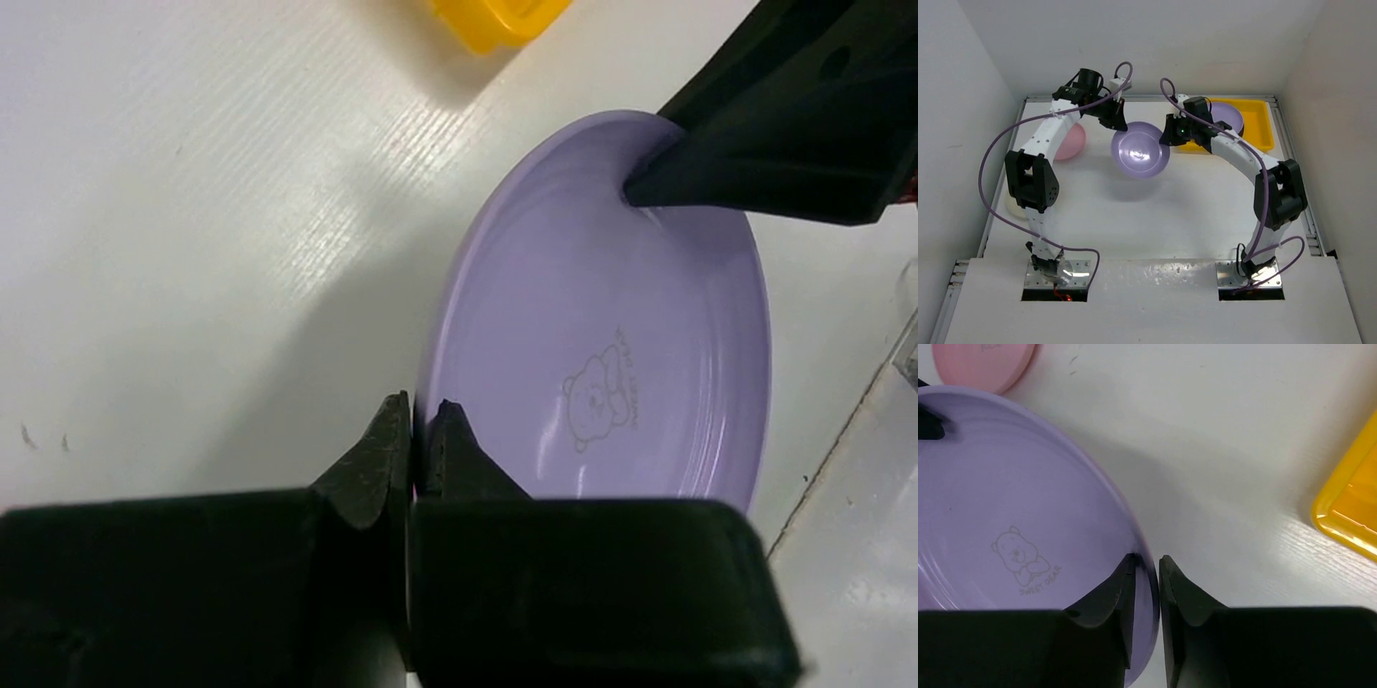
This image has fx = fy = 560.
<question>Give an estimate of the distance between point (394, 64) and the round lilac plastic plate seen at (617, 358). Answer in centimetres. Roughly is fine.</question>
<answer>Approx. 23 cm.</answer>
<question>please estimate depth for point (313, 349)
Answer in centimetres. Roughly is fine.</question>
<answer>Approx. 33 cm.</answer>
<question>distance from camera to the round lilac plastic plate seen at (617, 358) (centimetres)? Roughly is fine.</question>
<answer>Approx. 22 cm.</answer>
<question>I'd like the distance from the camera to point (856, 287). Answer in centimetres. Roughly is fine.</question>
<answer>Approx. 48 cm.</answer>
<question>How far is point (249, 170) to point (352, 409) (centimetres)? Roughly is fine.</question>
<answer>Approx. 15 cm.</answer>
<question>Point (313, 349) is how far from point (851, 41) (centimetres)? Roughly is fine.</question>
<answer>Approx. 28 cm.</answer>
